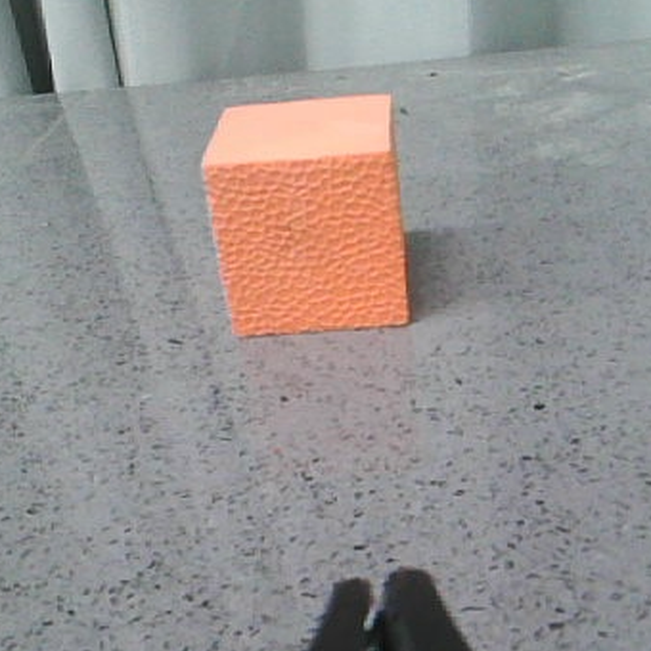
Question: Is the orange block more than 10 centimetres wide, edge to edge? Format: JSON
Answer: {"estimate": false}

